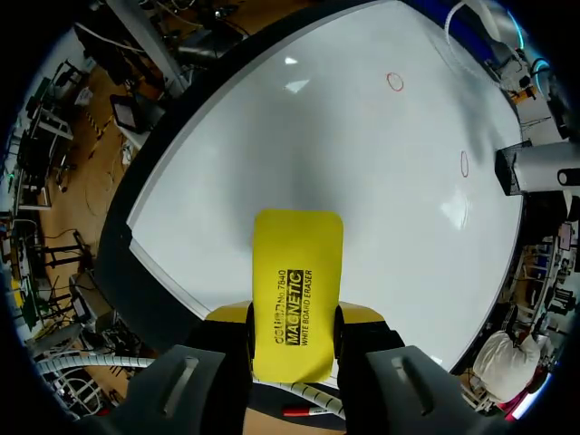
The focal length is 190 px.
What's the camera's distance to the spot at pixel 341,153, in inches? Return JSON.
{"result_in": 7.1}

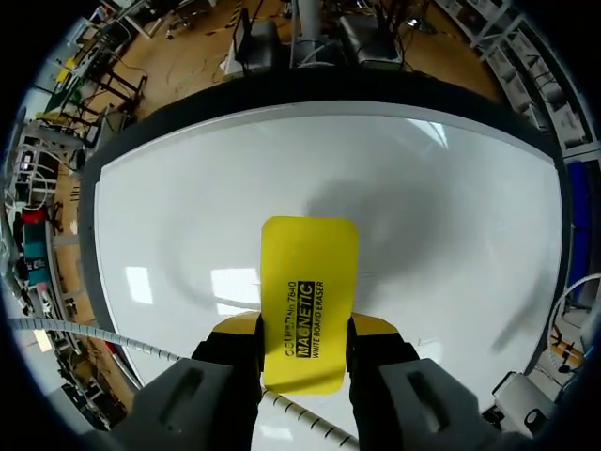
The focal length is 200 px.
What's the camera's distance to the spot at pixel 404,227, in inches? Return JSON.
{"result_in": 6.1}

